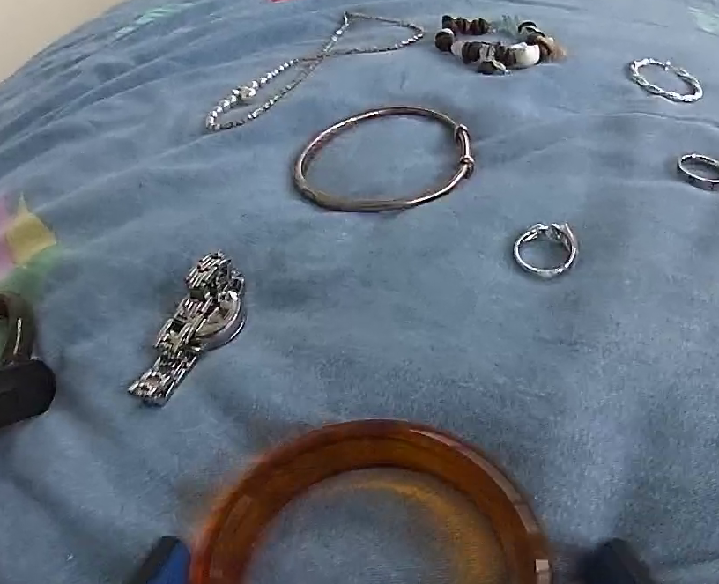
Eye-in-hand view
### In the actual world, pixel (96, 114) is how far from pixel (430, 380)?
Around 10.8 inches.

### Tell me which of pixel (553, 141) and pixel (233, 356) sits nearer to the lens.
Pixel (233, 356).

### Let me know the depth of pixel (704, 3).
Around 15.5 inches.

### need distance pixel (83, 405) to pixel (188, 480)
Around 1.9 inches.

### Are the camera and pixel (83, 405) less than 4 inches apart? Return a boolean.
False

### Guess how far pixel (430, 380) is from the lens.
Around 5.1 inches.

